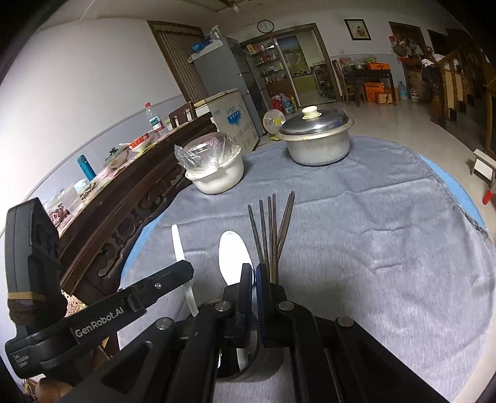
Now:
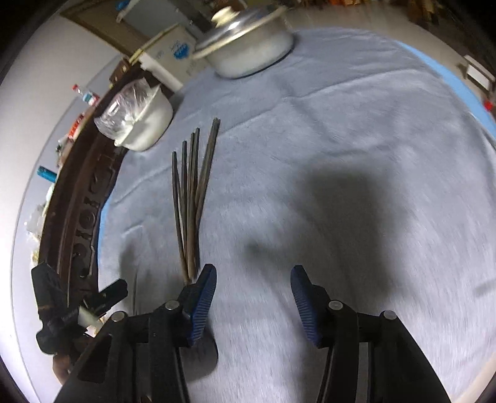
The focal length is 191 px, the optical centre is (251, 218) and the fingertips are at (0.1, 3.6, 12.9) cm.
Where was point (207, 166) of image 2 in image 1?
[286, 224]
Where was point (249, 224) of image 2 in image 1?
[322, 264]
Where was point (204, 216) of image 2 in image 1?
[283, 256]
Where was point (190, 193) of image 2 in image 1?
[272, 239]
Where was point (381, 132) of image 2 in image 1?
[402, 219]
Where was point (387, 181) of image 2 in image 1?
[403, 245]
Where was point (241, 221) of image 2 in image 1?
[316, 262]
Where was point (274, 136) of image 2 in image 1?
[339, 214]
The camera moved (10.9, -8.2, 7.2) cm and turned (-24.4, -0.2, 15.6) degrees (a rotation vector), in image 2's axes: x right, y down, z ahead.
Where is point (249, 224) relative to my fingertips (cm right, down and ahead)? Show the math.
Same point in image 1: (322, 264)
Lens distortion: too large to triangulate
Estimated depth ≈ 19.4 cm
Right of the camera = (x - centre x) × depth / focal length = (249 - 251) × 19.4 / 191 = -0.2 cm
Down from the camera = (y - centre y) × depth / focal length = (224 - 218) × 19.4 / 191 = 0.6 cm
Offset = (right, down, depth) - fingertips = (-0.2, 0.6, 19.4) - (0.1, 3.6, 12.9) = (-0.3, -3.0, 6.5) cm
If I closed now, would that point be between the fingertips? no
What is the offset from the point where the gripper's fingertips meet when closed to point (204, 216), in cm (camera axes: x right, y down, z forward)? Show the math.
Same point in image 1: (283, 256)
Lens distortion: small
Corrected for the turn = (283, 256) rotated by (24.4, 0.2, -15.6) degrees = (282, 164)
Parallax in x = 282 - 204 = 78 px
Pixels from centre = 282 - 251 = 31 px
Depth = (focal length × move right - pixels from centre × move ahead) / parallax = (191 × 10.9 - 31 × 7.2) / 78 = (2081.9 - 223.2) / 78 = 1858.7 / 78 = 23.8 cm
Right of the camera ≈ -6.0 cm
Down from the camera ≈ -0.3 cm
Offset = (right, down, depth) - fingertips = (-6.0, -0.3, 23.8) - (0.1, 3.6, 12.9) = (-6.1, -3.9, 10.9) cm
If I closed now, would that point be between the fingertips? no
